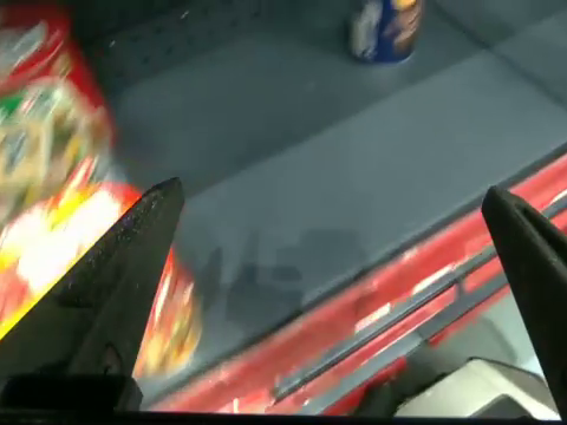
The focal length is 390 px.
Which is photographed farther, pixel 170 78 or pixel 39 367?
pixel 170 78

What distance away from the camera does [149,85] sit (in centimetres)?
37.4

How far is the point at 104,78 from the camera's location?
1.233 ft

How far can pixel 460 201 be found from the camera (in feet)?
0.956

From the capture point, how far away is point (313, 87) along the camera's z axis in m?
0.359

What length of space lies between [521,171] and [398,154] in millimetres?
100

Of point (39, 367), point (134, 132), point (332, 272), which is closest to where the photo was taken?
point (39, 367)

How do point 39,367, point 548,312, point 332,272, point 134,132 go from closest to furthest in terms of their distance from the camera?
1. point 39,367
2. point 548,312
3. point 332,272
4. point 134,132

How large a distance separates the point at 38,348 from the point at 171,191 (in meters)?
0.058

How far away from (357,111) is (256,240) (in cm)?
15.1

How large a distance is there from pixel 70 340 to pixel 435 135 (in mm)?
317

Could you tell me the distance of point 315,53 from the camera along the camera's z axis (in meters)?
0.382

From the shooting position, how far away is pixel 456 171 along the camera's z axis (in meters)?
0.305

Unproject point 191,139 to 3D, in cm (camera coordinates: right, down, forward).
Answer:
(-7.9, -6.3, 34.0)

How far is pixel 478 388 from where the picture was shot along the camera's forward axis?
829mm

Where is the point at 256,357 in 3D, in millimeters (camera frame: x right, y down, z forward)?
(-17, 94, 251)

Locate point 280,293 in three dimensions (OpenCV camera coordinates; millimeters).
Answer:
(-2, 56, 266)

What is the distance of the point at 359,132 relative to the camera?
330mm

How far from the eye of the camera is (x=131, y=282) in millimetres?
92

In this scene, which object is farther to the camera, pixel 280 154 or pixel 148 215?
pixel 280 154

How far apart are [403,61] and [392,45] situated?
0.096 ft

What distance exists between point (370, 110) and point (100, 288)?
304 millimetres

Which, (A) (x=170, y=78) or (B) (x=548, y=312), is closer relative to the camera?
(B) (x=548, y=312)
